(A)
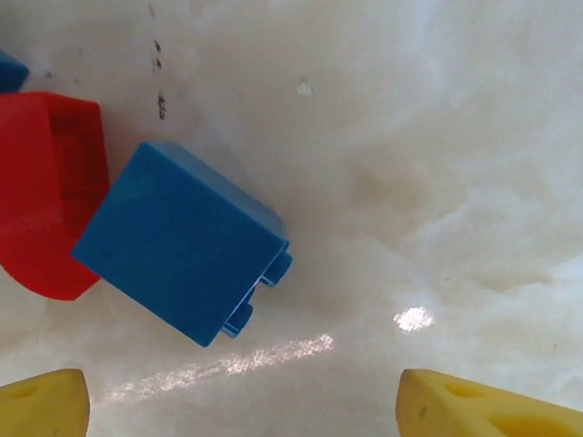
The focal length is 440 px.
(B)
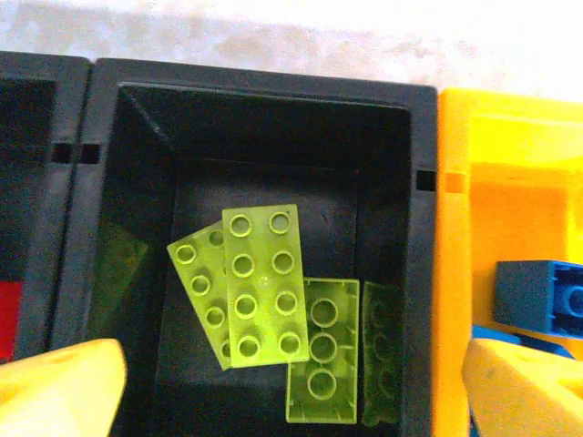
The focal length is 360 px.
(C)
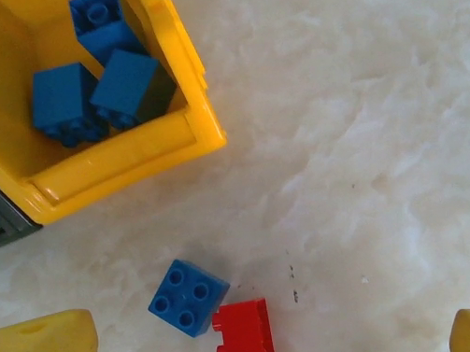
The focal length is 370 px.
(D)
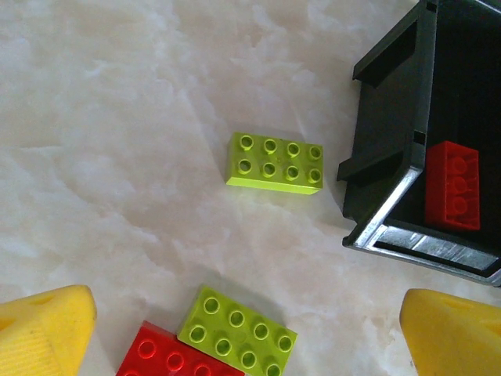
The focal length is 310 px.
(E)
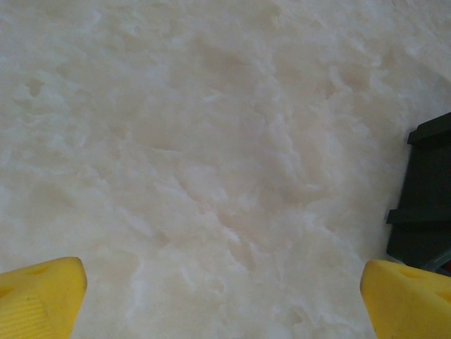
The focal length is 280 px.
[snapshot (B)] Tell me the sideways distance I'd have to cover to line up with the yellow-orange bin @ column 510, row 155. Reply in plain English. Roughly 10 centimeters to the right.
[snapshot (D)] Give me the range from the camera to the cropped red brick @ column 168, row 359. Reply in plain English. Its depth is about 16 centimeters.
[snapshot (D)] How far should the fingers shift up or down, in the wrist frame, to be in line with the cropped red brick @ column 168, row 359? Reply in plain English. Jog 8 centimeters down.
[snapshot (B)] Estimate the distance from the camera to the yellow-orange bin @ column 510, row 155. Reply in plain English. About 16 centimeters.
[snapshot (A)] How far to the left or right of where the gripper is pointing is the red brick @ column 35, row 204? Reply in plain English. My estimate is 5 centimeters to the left.
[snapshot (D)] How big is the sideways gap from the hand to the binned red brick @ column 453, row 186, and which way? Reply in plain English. Just about 15 centimeters to the right.
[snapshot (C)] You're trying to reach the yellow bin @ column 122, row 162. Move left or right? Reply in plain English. My answer: left.
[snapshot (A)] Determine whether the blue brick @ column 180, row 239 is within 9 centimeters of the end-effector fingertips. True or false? True
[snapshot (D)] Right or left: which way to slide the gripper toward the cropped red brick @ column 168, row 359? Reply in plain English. Pretty sure it's left.
